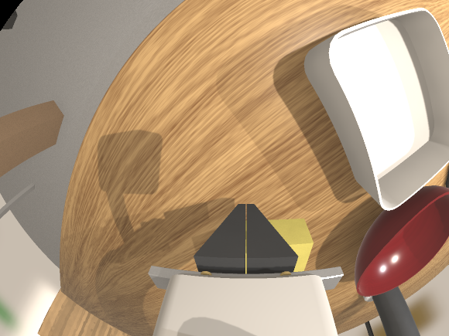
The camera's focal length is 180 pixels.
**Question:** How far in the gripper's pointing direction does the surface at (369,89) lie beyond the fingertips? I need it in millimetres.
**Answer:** 22 mm

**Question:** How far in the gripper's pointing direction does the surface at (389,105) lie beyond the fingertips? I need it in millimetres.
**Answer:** 22 mm

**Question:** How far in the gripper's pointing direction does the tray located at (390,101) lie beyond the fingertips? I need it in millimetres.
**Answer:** 22 mm

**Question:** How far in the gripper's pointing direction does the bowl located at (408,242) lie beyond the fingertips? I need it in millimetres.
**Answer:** 13 mm

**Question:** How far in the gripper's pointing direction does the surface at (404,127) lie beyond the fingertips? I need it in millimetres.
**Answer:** 22 mm

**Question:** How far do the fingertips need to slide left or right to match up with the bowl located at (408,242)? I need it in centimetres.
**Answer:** right 23.6 cm

